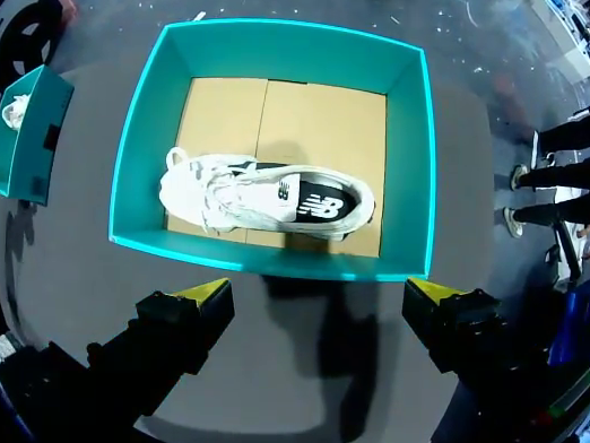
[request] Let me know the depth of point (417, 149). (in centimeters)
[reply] 26.2 centimeters
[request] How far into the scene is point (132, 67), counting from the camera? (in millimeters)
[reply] 353 millimeters
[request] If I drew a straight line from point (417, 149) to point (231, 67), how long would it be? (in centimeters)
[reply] 31.6 centimeters
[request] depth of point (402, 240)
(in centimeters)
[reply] 29.4 centimeters
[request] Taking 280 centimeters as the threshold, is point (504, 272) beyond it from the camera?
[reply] no
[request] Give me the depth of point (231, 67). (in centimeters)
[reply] 32.6 centimeters
